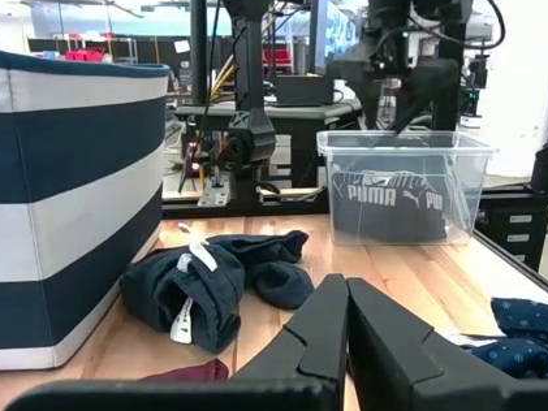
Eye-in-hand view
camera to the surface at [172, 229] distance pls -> roughly 81.4 cm
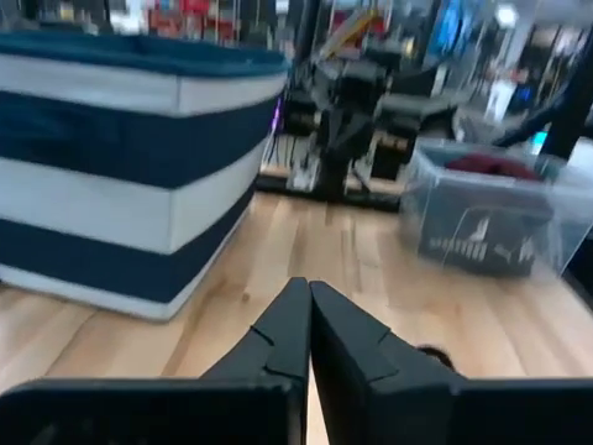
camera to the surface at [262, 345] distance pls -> roughly 6.8 cm
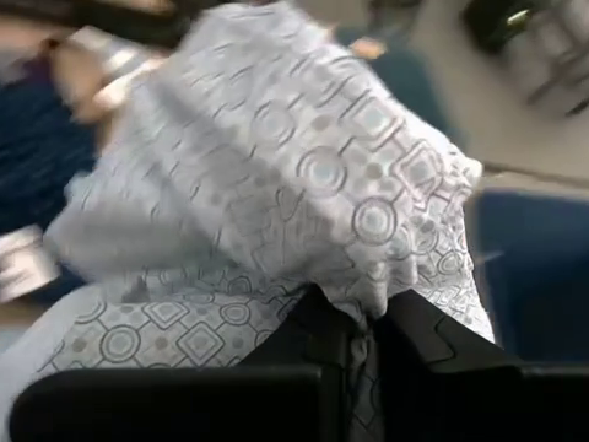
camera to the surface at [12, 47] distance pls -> roughly 53.4 cm
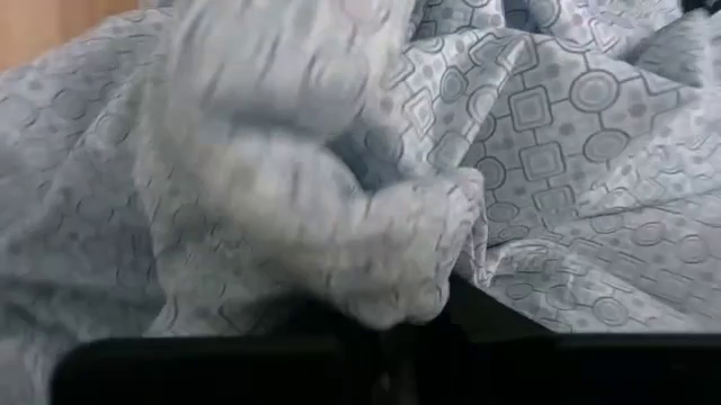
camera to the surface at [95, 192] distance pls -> roughly 10.1 cm
